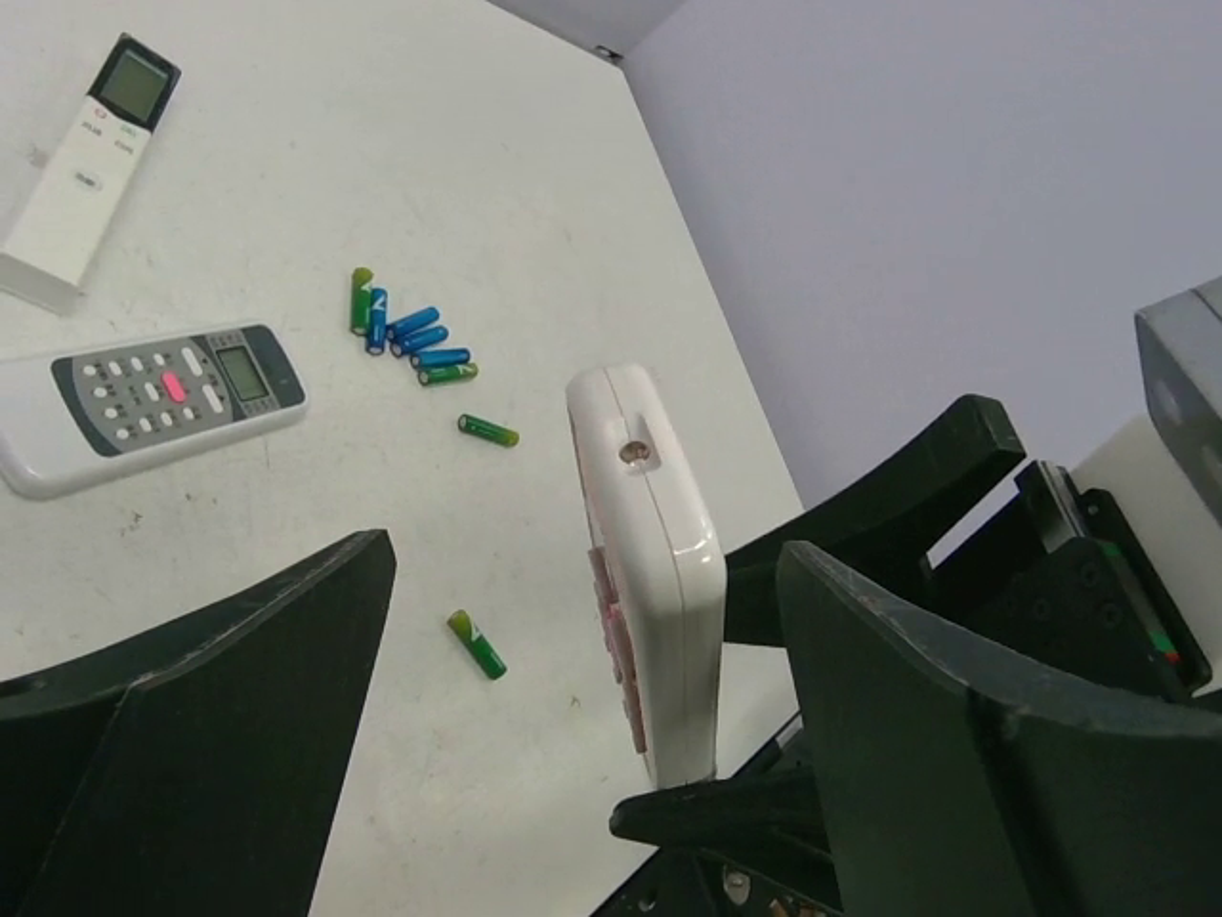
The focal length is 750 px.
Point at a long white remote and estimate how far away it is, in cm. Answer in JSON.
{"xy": [100, 415], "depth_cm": 30.2}
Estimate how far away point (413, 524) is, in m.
0.419
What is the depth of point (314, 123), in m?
0.471
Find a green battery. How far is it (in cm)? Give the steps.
Location: (461, 621)
Edge pixels: (453, 614), (500, 676)
Apparent size = √((500 − 453)² + (676 − 614)²) = 78 px
Physical size ≈ 4.5 cm
Distance = focal length × physical size / apparent size = 750 × 4.5 / 78 = 43.3 cm
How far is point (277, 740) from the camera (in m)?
0.101
